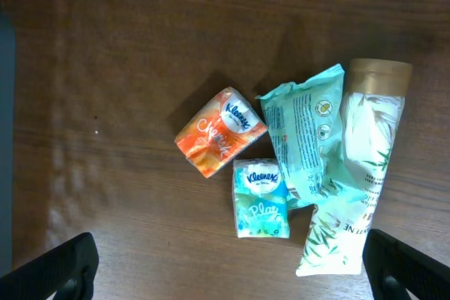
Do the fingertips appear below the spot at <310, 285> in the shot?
no

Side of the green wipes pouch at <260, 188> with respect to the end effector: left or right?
right

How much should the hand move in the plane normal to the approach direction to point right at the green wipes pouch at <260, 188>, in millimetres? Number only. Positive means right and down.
(26, 71)

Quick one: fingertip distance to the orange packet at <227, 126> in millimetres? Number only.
164

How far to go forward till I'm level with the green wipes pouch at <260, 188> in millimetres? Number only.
141

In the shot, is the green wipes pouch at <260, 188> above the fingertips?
yes

